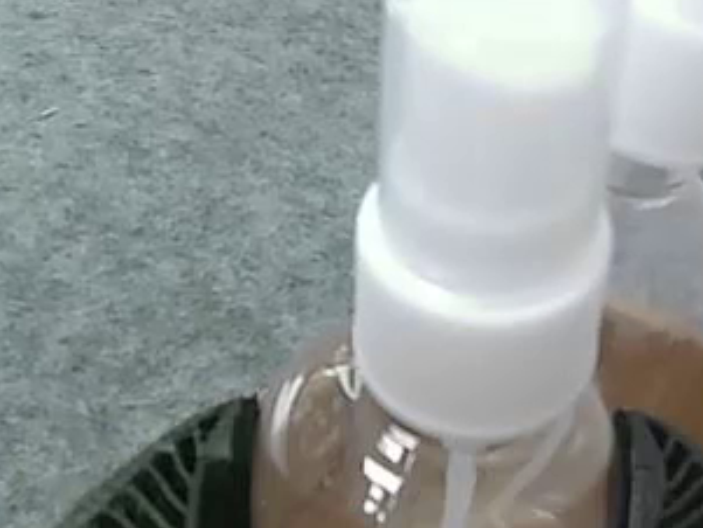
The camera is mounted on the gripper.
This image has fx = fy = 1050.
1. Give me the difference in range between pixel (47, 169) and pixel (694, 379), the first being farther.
3.3 inches.
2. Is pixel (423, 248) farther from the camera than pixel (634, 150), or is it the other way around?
Pixel (634, 150).
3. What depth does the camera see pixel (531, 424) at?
3.7 inches.
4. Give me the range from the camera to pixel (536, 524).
4.1 inches.
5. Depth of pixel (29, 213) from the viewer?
10.1 inches.
